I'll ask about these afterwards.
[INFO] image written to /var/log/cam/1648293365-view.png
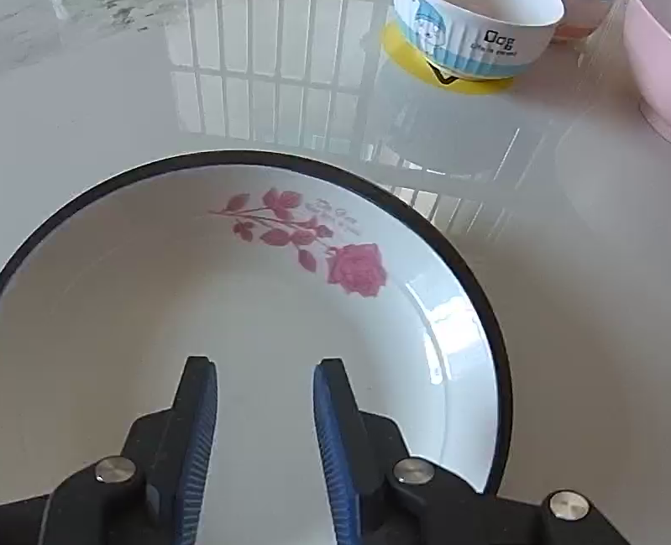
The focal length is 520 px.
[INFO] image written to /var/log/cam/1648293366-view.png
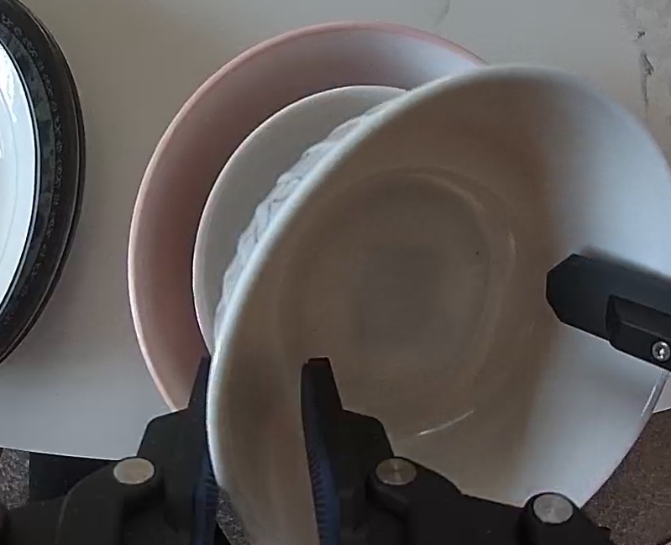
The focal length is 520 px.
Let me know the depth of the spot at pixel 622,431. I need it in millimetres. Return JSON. {"answer_mm": 118}
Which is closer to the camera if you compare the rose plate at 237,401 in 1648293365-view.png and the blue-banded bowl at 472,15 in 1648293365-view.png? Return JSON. {"answer": "rose plate"}
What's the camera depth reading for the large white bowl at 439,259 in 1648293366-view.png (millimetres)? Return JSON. {"answer_mm": 146}
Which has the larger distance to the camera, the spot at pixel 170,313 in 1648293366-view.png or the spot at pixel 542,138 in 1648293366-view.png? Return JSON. {"answer": "spot at pixel 170,313 in 1648293366-view.png"}
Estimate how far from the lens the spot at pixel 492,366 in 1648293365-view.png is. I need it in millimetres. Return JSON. {"answer_mm": 163}
